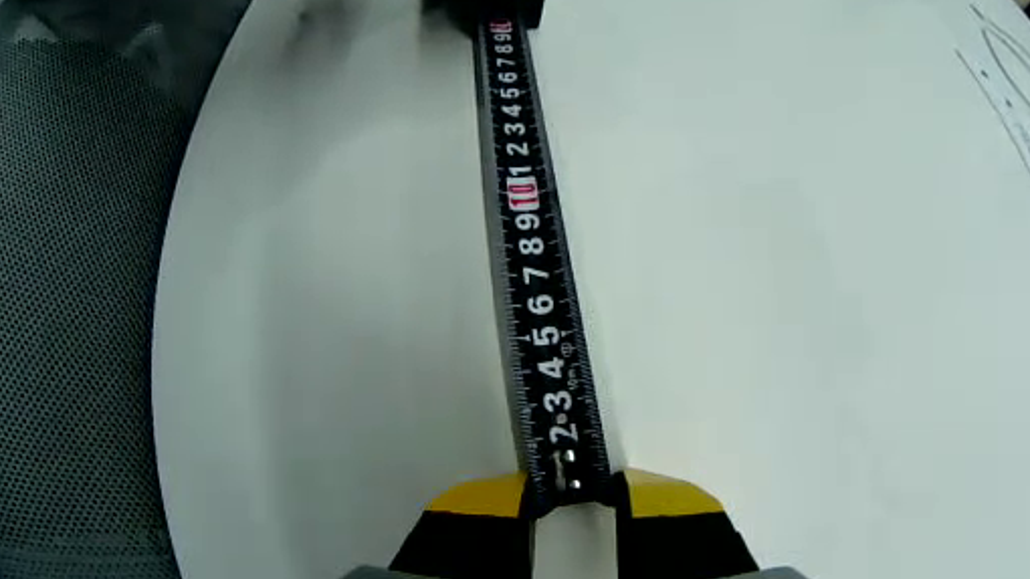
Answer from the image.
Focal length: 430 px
the black tape measure located at (542, 335) aperture needed: 2.4 cm
the black tape measure located at (542, 335) distance from lens: 12.4 cm
